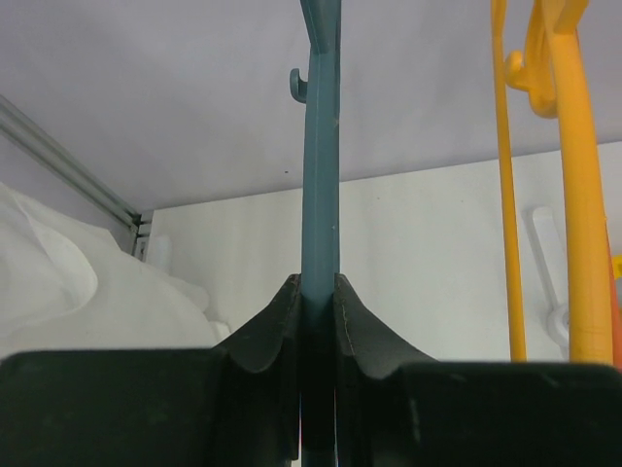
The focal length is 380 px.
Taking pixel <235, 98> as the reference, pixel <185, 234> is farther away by 7.2 inches.
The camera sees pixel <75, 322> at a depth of 12.5 inches.
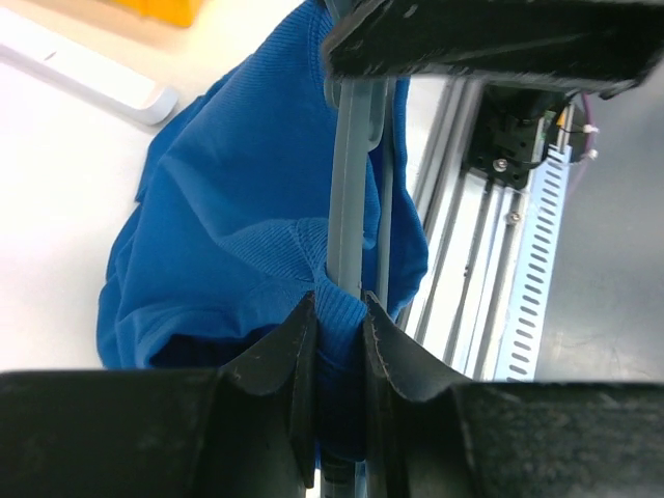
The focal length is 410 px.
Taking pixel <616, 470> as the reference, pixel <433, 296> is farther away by 13.0 inches.
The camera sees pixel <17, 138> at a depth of 12.1 inches.
